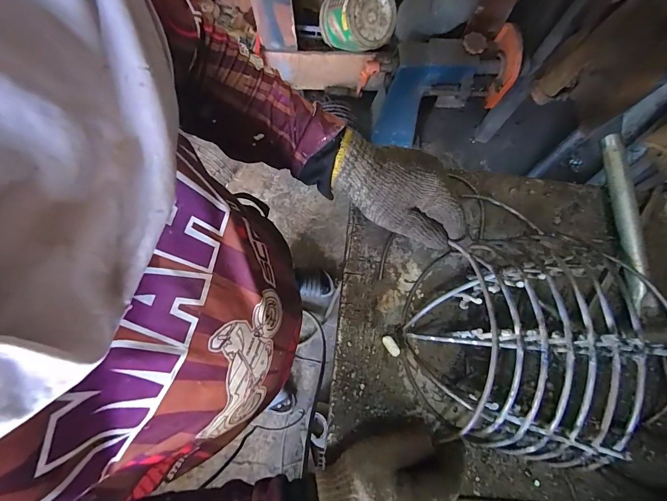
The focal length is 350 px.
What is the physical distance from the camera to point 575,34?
0.77 metres

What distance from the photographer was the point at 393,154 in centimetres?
36.0

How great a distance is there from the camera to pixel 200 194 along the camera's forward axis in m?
0.23

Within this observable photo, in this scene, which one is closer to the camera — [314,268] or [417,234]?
[417,234]

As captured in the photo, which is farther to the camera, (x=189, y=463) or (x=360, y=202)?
(x=360, y=202)

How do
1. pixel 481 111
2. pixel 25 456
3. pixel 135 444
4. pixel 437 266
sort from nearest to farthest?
pixel 25 456 < pixel 135 444 < pixel 437 266 < pixel 481 111

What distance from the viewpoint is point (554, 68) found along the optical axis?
823mm

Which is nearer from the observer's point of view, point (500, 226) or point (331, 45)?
point (500, 226)

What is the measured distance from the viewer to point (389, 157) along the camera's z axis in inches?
13.84

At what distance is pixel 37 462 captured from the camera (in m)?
0.16

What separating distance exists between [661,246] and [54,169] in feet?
1.90

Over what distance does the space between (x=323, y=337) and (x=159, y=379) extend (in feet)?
3.42

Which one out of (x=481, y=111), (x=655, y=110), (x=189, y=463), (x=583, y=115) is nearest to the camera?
(x=189, y=463)

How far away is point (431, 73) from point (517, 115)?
1.799 ft

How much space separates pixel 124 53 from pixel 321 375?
116.7cm

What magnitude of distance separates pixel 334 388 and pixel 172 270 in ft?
0.76

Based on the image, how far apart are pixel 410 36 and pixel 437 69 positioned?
5.88 inches

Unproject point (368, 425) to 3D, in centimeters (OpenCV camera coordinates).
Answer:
(3.8, 18.9, 37.6)

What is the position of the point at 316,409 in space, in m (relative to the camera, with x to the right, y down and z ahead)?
(-0.054, 0.519, 1.133)

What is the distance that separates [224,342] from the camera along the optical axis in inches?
10.11

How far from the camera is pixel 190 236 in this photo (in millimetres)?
235

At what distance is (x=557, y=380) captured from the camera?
389 millimetres

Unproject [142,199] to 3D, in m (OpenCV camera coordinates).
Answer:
(-0.093, -0.025, 0.169)
